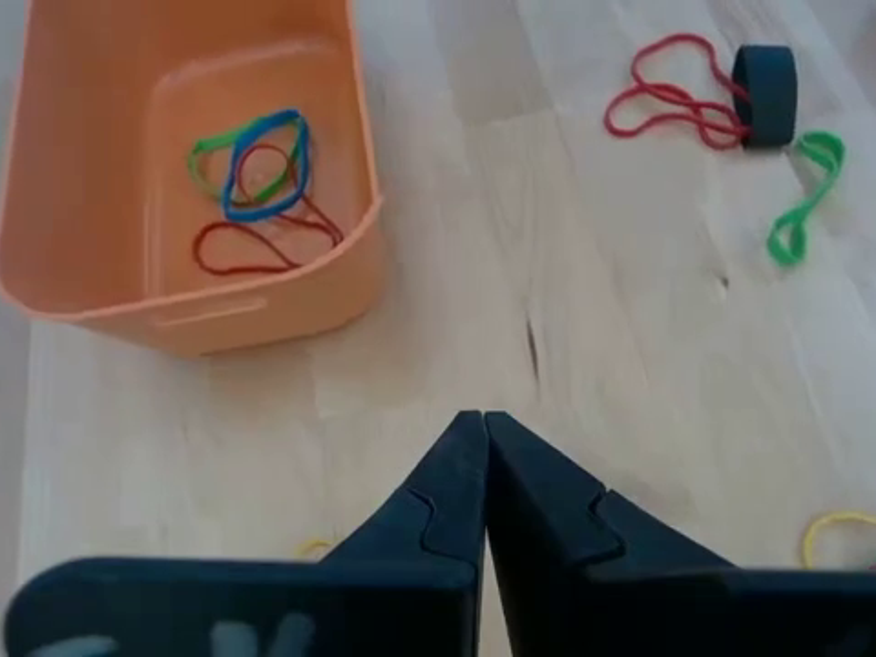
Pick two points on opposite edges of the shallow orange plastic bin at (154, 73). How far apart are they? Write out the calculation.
Actual size ≈ 15.3 cm
Opposite edges: (8, 177), (375, 177)
Size in the image = 375 - 8 = 367 px
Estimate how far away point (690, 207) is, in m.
0.268
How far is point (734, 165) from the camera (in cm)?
27.2
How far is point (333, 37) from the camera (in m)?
0.323
